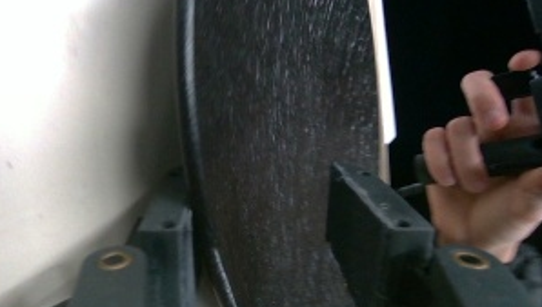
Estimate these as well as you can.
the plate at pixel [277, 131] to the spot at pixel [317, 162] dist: 1.9 in
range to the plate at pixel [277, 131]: 5.9 in
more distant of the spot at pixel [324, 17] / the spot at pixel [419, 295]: The spot at pixel [324, 17]
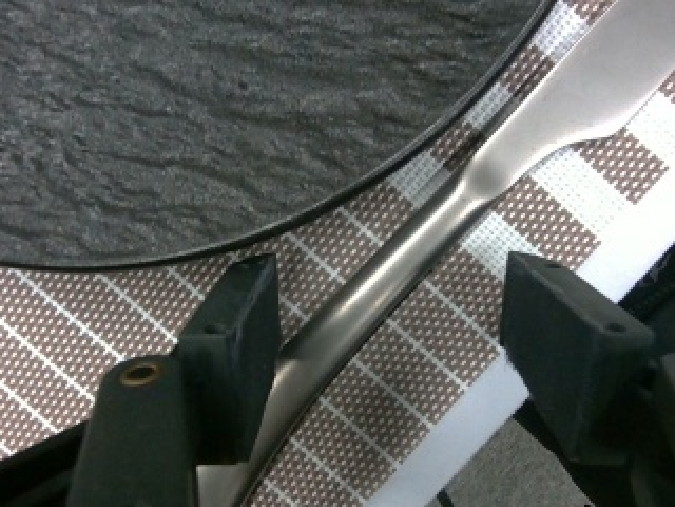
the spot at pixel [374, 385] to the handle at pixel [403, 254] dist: 1.3 in
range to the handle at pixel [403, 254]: 4.3 in
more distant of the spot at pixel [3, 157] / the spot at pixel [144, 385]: The spot at pixel [3, 157]
